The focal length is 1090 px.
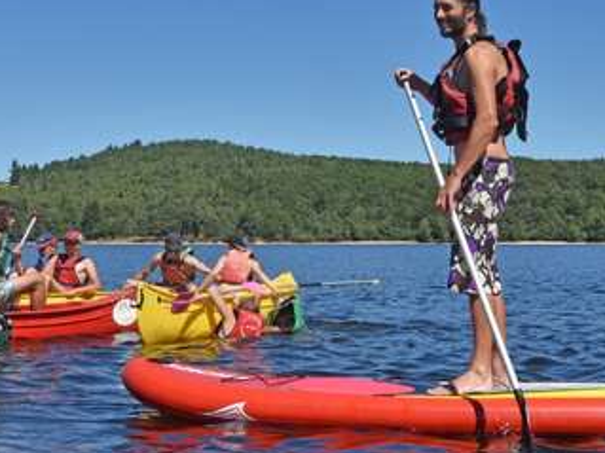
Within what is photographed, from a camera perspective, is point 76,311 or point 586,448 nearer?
point 586,448

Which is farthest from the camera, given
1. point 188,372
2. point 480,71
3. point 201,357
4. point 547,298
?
point 547,298

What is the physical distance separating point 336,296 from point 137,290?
17.2 m

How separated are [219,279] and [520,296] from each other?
14.4 m

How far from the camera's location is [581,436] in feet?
24.9

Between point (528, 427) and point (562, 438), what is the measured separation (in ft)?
0.92

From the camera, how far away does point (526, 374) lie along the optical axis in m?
12.4

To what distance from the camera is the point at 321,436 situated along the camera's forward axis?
790 cm

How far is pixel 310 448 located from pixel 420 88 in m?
2.71

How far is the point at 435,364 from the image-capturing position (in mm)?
13532

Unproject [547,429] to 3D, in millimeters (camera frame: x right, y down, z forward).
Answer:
(1683, 1394, 7529)

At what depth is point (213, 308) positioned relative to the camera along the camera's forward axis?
16228 millimetres

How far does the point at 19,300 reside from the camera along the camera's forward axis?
54.8 feet

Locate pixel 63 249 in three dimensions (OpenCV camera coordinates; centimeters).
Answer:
(-420, 39, 1953)

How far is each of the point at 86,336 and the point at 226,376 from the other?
838cm

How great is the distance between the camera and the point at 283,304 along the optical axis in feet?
60.8

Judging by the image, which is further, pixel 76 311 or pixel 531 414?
pixel 76 311

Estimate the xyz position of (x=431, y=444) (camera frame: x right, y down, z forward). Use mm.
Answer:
(880, 1482, 7498)

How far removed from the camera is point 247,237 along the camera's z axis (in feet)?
61.1

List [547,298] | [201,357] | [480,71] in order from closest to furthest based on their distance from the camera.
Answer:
1. [480,71]
2. [201,357]
3. [547,298]

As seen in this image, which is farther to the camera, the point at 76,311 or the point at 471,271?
the point at 76,311

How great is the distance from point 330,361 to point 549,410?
6728 millimetres

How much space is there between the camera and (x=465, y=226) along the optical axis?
753cm
